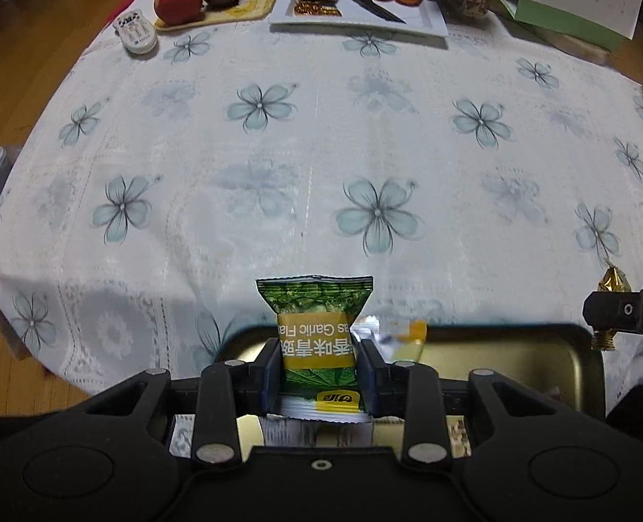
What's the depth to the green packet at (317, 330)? Around 0.149 m.
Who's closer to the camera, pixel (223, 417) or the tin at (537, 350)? Pixel (223, 417).
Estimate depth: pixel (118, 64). Around 0.410 m.
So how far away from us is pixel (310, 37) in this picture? Around 0.414 m.
